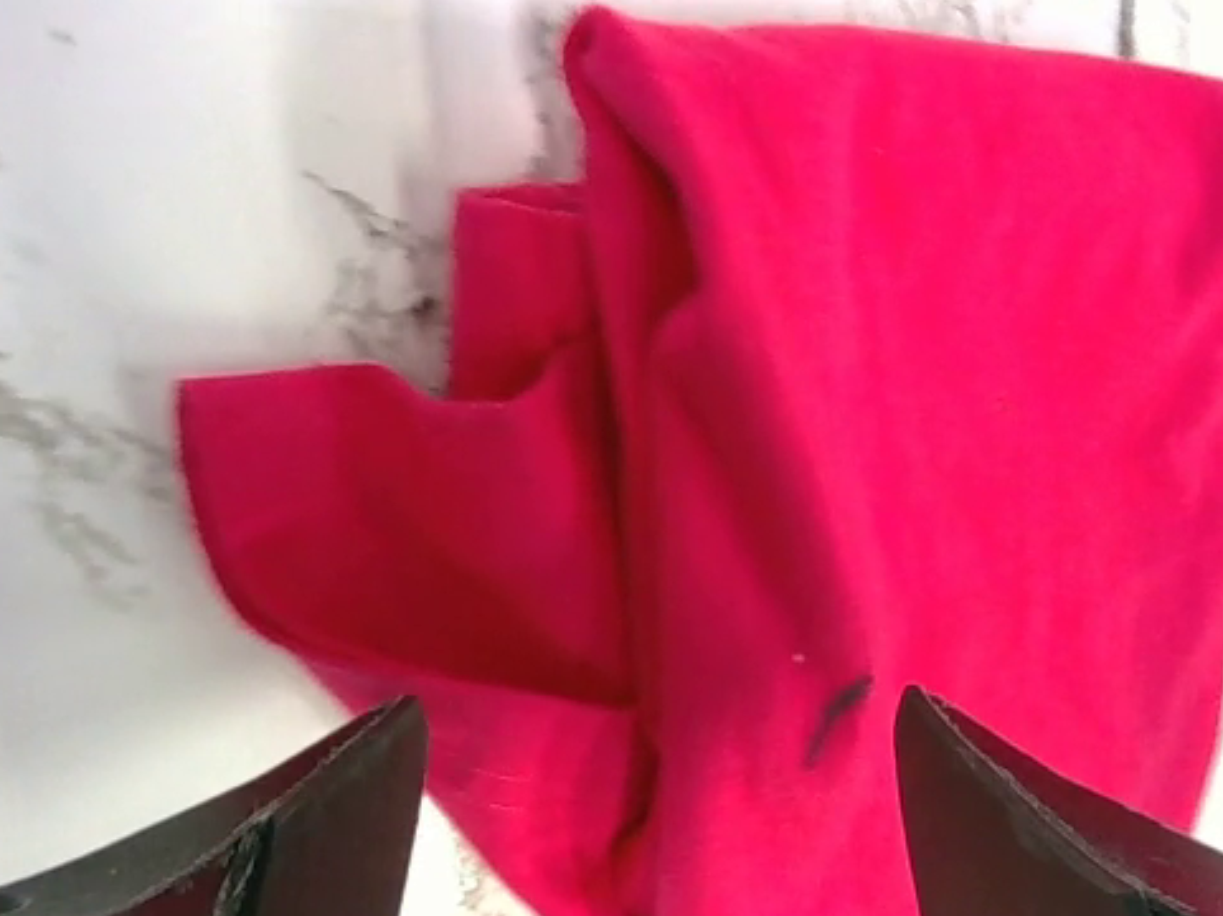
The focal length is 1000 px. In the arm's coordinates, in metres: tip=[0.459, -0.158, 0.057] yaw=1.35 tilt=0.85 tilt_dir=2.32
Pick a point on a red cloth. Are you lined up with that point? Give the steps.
Red cloth: at (851, 397)
Spot straight below the gripper: (603, 695)
Gap right in the picture ≈ 0.037 m
Gap up in the picture ≈ 0.047 m
Picture right, in the arm's axes = (cos(yaw), sin(yaw)) = (cos(1.35), sin(1.35)) = (0.219, 0.976)
Picture up, in the arm's axes = (-sin(yaw), cos(yaw)) = (-0.976, 0.219)
Move = gap right × picture right + gap up × picture up = 0.037 × (0.219, 0.976) + 0.047 × (-0.976, 0.219) = (-0.038, 0.046) m
New position = tip + move = (0.459, -0.158) + (-0.038, 0.046) = (0.421, -0.112) m
Length of the move = √((-0.038)² + 0.046²) = 0.060 m
Lined up (within 0.02 m)? 0.060 ≥ 0.02, so no
